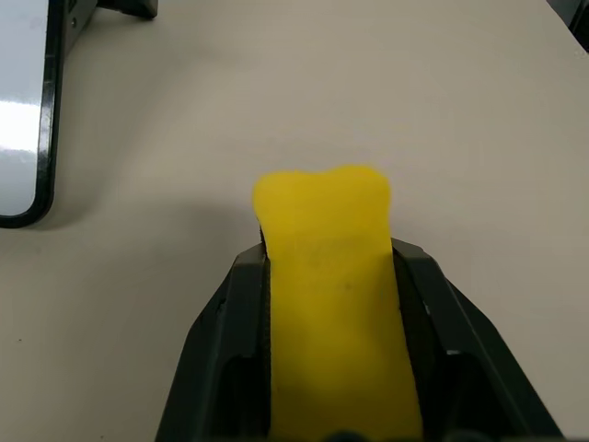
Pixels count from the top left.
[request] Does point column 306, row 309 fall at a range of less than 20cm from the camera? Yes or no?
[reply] Yes
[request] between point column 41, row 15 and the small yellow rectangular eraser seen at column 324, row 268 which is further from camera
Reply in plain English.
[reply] Point column 41, row 15, I'd say.
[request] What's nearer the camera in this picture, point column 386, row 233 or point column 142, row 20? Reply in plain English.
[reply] Looks like point column 386, row 233.
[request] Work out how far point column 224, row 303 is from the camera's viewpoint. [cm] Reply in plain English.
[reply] Estimated at 7.3cm.
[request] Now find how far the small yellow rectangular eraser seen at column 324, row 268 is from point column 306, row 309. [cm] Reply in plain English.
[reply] ~1.0cm
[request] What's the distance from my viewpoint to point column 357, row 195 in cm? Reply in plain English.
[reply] It's about 9.1cm away.
